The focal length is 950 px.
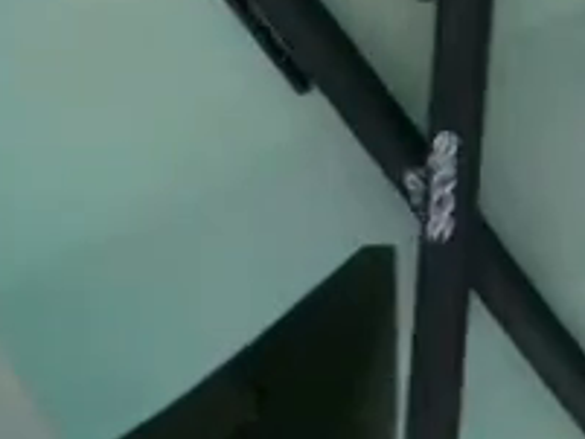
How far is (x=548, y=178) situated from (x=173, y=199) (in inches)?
2.87

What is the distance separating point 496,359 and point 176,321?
0.065m

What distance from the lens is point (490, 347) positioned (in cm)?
19.0

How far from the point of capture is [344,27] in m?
0.170

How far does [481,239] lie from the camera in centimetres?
17.7

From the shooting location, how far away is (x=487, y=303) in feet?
0.592

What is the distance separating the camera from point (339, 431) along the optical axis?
0.085 m

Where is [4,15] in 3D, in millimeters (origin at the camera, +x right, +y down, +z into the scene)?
(-54, -39, 181)

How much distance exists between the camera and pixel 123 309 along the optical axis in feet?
0.654

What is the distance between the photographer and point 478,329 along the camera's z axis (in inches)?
7.44

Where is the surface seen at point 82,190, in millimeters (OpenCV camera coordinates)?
(-41, -6, 191)

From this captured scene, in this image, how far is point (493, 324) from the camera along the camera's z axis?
187 millimetres

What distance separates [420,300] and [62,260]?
0.241 feet

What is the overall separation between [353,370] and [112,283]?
4.54 inches

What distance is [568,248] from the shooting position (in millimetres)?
179

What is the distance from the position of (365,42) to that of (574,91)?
0.040 m

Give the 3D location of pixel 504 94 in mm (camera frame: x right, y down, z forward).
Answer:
(39, -23, 170)

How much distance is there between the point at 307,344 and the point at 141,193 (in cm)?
11.7
